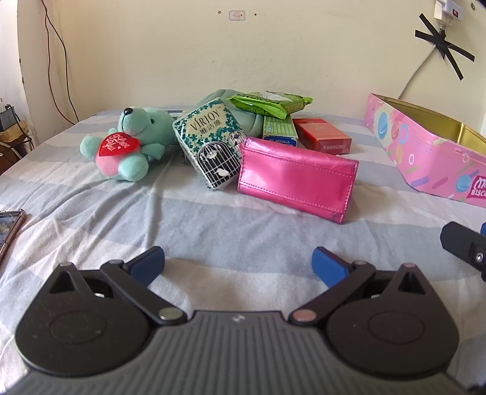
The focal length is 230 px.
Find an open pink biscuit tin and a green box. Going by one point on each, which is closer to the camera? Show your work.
Open pink biscuit tin: pixel (425, 164), depth ≈ 19.5 cm
Green box: pixel (279, 130), depth ≈ 26.1 cm
Depths: 19.5 < 26.1
Closer to the camera: open pink biscuit tin
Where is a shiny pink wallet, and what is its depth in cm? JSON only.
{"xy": [296, 179], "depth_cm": 18.1}
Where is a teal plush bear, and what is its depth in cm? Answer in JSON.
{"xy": [131, 149], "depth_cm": 21.0}
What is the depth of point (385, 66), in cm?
36.9
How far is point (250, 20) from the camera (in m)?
0.376
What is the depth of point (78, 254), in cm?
15.0
